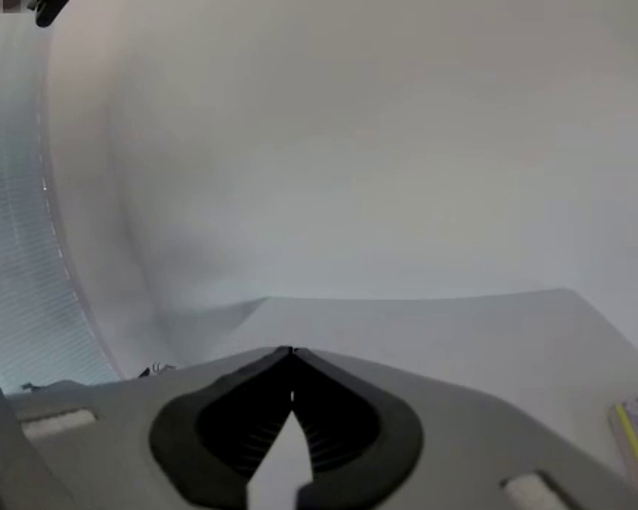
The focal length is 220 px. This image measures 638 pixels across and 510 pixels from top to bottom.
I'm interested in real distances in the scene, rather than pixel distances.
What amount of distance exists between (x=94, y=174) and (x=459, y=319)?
1.288 metres

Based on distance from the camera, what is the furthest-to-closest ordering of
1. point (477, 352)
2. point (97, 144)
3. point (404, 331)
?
point (97, 144) → point (404, 331) → point (477, 352)

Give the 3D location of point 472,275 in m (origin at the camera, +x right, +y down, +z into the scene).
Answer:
(0.352, 0.050, 0.471)

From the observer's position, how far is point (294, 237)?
562mm

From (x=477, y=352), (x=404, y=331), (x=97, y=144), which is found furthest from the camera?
(x=97, y=144)

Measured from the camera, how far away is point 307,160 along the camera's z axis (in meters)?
0.478

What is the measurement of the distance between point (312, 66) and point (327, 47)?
53 mm

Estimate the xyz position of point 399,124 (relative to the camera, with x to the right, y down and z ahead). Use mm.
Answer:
(166, -257, 399)

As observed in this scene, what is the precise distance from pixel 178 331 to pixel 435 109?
1.158 m

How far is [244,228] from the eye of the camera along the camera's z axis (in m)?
0.591

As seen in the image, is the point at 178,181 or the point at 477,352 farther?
the point at 178,181

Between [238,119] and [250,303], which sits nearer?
[238,119]

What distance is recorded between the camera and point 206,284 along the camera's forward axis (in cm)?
70.7

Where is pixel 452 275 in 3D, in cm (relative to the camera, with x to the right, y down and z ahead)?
(30.6, 4.9, 48.5)

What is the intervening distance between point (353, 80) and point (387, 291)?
0.484 meters

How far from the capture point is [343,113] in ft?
1.376

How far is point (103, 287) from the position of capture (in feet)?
2.169

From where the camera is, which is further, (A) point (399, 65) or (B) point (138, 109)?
(B) point (138, 109)

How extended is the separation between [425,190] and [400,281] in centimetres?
21.6

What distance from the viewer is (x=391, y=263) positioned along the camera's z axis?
518 millimetres

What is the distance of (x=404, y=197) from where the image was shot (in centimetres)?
45.4

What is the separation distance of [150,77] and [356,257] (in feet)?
2.855

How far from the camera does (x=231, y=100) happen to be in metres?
0.462
